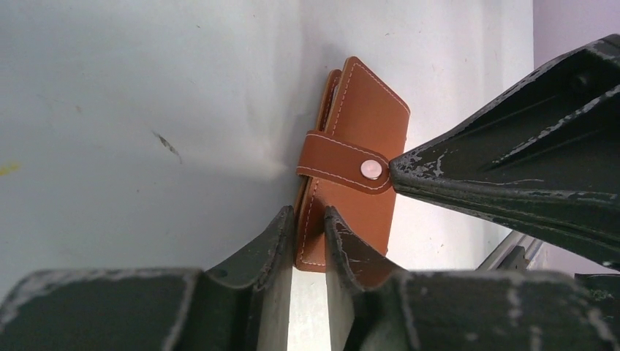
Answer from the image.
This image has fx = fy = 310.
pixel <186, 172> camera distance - 0.119 m
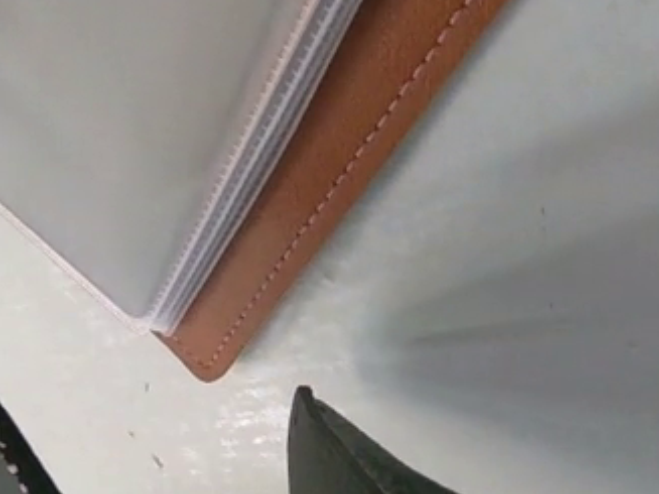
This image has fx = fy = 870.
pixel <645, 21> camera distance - 0.107 m
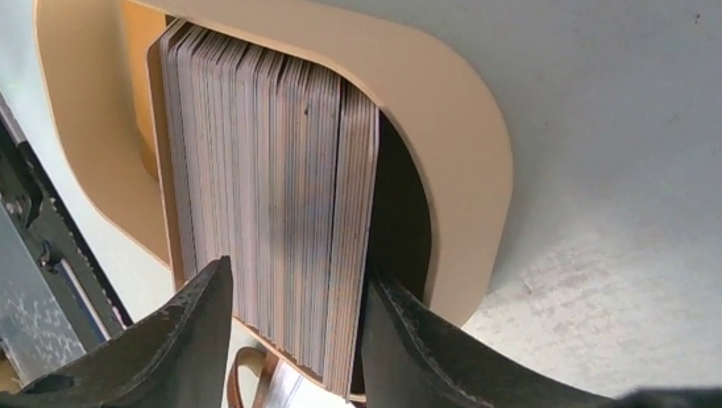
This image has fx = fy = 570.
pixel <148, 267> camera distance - 0.333 m
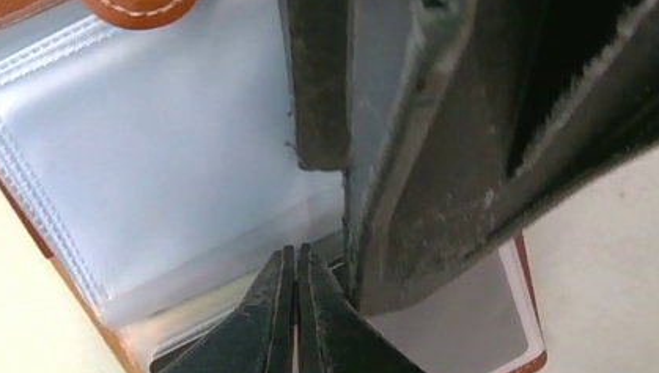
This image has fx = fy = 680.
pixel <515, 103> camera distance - 0.087 m
